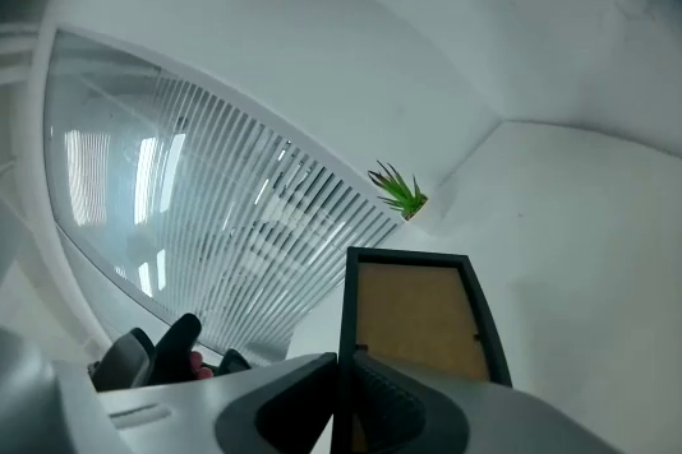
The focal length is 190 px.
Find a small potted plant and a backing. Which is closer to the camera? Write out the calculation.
Small potted plant: pixel (397, 193), depth ~ 29.3 cm
Backing: pixel (419, 310), depth ~ 11.2 cm
Compare the depths: 11.2 < 29.3
Closer to the camera: backing
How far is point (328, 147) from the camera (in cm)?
34.4
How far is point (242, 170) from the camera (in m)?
0.39
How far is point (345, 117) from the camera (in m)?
0.31
